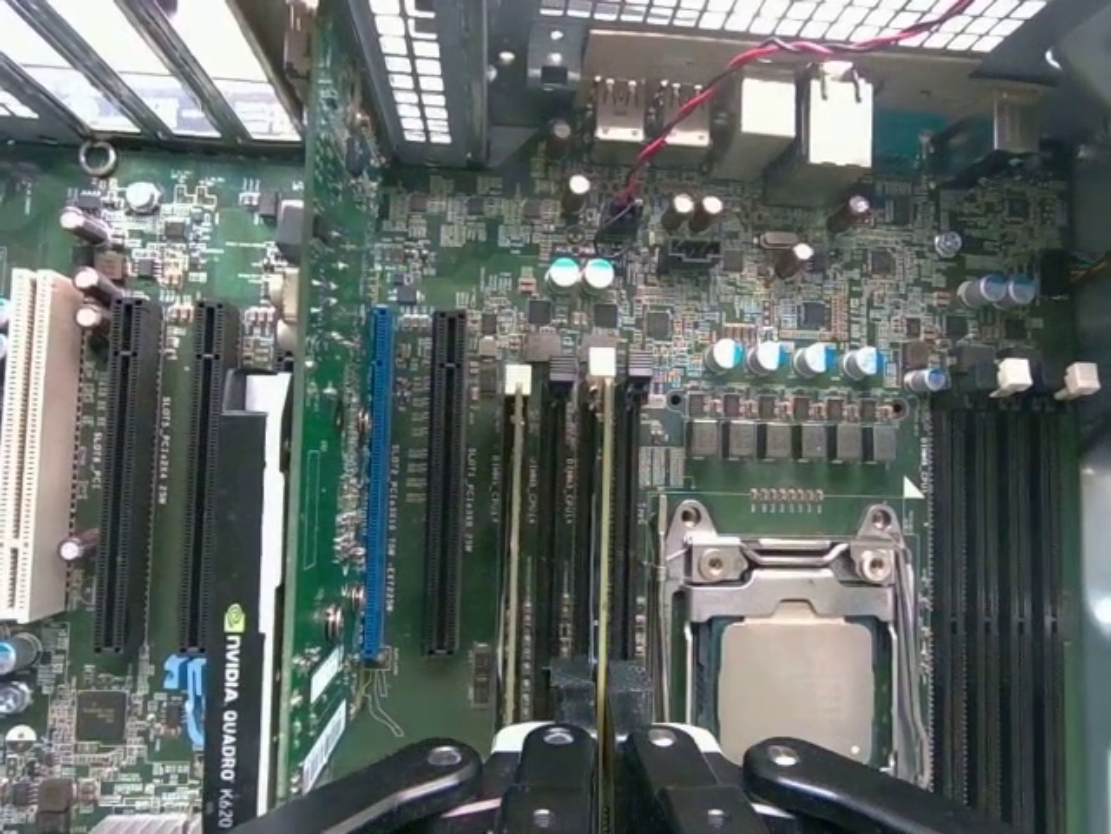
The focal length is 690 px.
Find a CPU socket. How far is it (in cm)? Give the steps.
Position in the image: (790, 645)
Opposite edges: (659, 637), (918, 642)
Span in the image = sqrt((918 - 659)**2 + (642 - 637)**2) = 259 px
Real span ~ 7.5 cm
Distance = focal length * real span / span in the image = 690 * 7.5 / 259 = 20.0 cm
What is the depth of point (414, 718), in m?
0.183
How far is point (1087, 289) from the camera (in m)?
0.203
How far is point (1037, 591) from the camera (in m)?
0.199
